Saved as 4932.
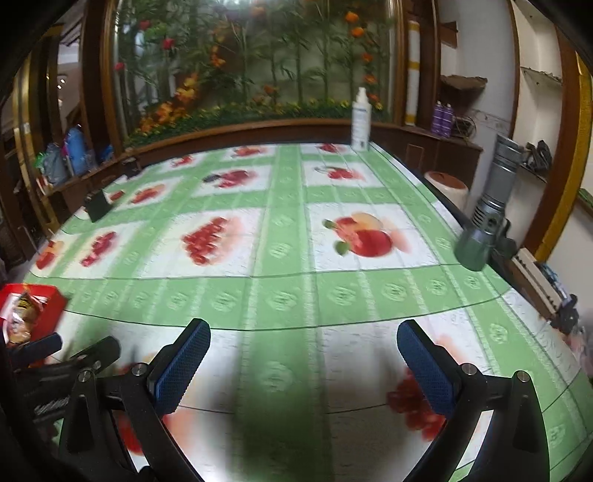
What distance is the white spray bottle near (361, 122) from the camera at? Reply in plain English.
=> The camera is 48.2 cm from the white spray bottle near (361, 122).
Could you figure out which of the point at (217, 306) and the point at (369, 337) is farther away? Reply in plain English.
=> The point at (217, 306) is further.
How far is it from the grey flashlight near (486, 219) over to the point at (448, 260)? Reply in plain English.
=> About 6.7 cm, straight-line.
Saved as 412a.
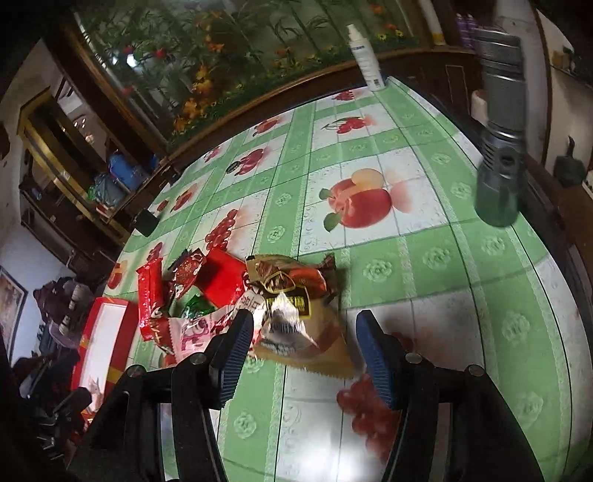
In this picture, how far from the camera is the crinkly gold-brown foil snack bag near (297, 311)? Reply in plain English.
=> The camera is 13.3 cm from the crinkly gold-brown foil snack bag near (297, 311).
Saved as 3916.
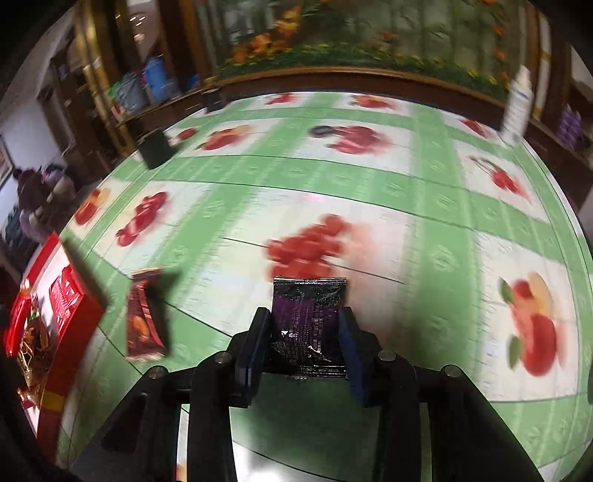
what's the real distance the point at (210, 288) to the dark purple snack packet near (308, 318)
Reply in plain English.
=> It's about 7.4 cm.
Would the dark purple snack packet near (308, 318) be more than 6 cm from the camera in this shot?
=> Yes.
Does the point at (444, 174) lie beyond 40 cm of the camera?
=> No.
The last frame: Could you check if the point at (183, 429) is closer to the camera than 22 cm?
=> Yes.
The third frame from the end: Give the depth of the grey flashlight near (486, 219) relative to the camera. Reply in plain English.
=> Close to 17.6 cm.
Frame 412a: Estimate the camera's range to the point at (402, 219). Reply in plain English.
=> I'd say 18.9 cm.
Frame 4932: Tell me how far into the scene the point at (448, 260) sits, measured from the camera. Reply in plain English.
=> It's about 22.1 cm away.
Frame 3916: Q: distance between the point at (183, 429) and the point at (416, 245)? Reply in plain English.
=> Roughly 19.4 cm.
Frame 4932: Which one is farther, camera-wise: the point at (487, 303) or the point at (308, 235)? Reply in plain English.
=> I think the point at (308, 235).
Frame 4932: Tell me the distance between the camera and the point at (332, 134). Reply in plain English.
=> It's 113.1 cm away.
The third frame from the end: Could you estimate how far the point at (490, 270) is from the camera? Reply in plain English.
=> Looks like 20.4 cm.
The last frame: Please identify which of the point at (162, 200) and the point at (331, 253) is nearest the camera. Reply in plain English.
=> The point at (331, 253) is closer.
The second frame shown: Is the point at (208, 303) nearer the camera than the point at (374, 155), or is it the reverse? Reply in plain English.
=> Going with the point at (208, 303).
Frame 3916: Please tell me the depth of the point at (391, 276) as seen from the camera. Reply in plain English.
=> 13.8 cm or so.
